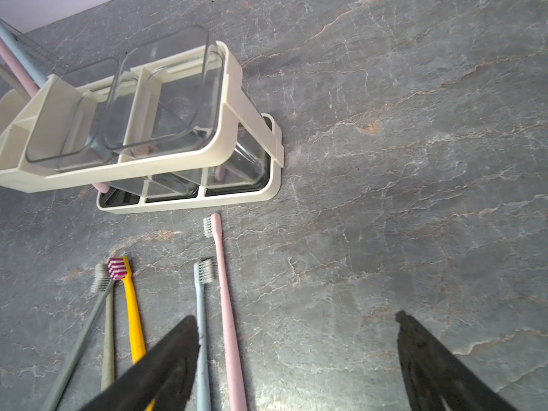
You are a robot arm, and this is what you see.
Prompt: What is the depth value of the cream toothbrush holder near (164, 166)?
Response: 0.164 meters.

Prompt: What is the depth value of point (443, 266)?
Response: 0.159 meters.

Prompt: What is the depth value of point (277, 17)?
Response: 0.285 meters.

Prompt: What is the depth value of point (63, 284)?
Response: 0.313 meters.

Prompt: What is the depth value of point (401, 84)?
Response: 0.203 meters.

